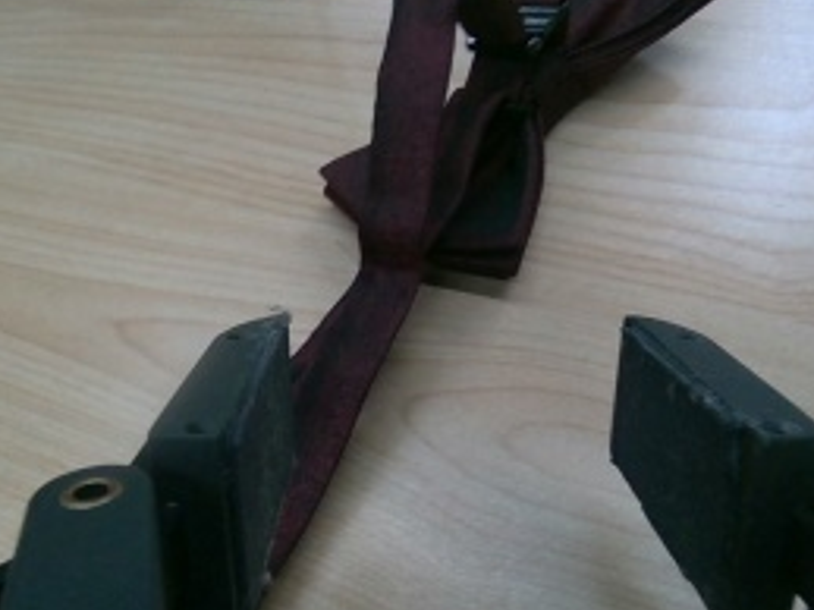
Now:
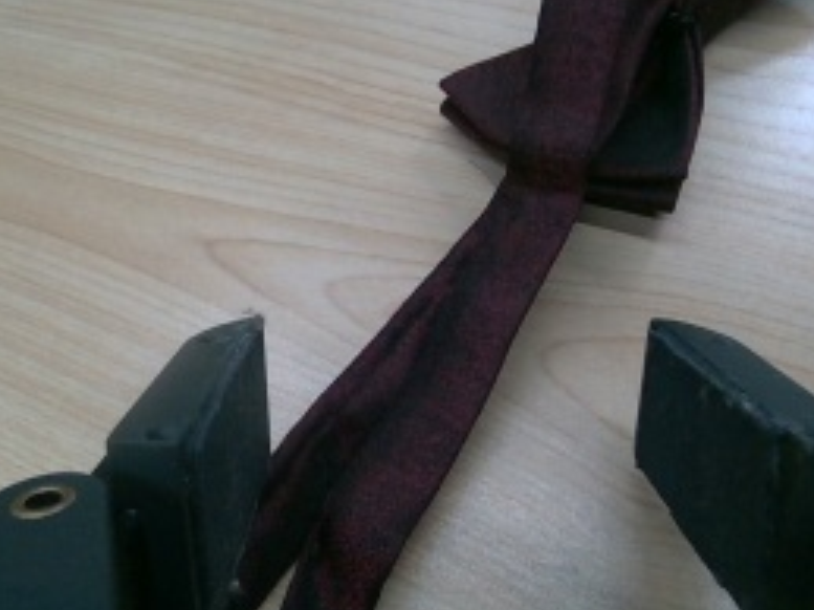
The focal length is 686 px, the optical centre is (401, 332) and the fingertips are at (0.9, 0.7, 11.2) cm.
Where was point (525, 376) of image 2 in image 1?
[387, 427]
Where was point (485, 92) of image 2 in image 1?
[358, 178]
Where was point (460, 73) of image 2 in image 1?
[338, 161]
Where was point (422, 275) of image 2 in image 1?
[301, 342]
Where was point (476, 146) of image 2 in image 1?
[353, 224]
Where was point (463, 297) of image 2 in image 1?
[326, 363]
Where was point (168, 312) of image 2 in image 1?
[81, 389]
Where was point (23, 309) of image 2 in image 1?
out of view
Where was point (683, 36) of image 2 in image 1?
[524, 121]
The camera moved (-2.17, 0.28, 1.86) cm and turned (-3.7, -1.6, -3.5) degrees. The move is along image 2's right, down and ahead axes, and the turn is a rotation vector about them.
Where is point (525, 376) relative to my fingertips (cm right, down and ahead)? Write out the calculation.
In image 1: (387, 427)
Lens distortion: small
With the camera's turn undone = (387, 427) rotated by (3.7, 1.6, 3.5) degrees = (402, 382)
Parallax in x = 402 - 525 = -123 px
Pixels from centre = 402 - 401 = 1 px
Depth = (focal length * move right - pixels from centre * move ahead) / parallax = (686 * (-2.17) - 1 * 1.86) / (-123) = (-1488.62 - 1.86) / (-123) = -1490.48 / (-123) = 12.1 cm
Right of the camera = (x - centre x) * depth / focal length = (525 - 401) * 12.1 / 686 = 2.2 cm
Down from the camera = (y - centre y) * depth / focal length = (376 - 332) * 12.1 / 686 = 0.8 cm
Offset = (right, down, depth) - fingertips = (2.2, 0.8, 12.1) - (0.9, 0.7, 11.2) = (1.3, 0.1, 0.9) cm
Between the fingers? maybe
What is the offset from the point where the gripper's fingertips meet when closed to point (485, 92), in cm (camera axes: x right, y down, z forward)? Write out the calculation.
In image 1: (358, 178)
Lens distortion: small
With the camera's turn undone = (358, 178) rotated by (3.7, 1.6, 3.5) degrees = (388, 129)
Parallax in x = 388 - 485 = -97 px
Pixels from centre = 388 - 401 = -13 px
Depth = (focal length * move right - pixels from centre * move ahead) / parallax = (686 * (-2.17) - (-13) * 1.86) / (-97) = (-1488.62 - (-24.18)) / (-97) = -1464.44 / (-97) = 15.1 cm
Right of the camera = (x - centre x) * depth / focal length = (485 - 401) * 15.1 / 686 = 1.8 cm
Down from the camera = (y - centre y) * depth / focal length = (92 - 332) * 15.1 / 686 = -5.3 cm
Offset = (right, down, depth) - fingertips = (1.8, -5.3, 15.1) - (0.9, 0.7, 11.2) = (0.9, -6.0, 3.9) cm
Between the fingers? no
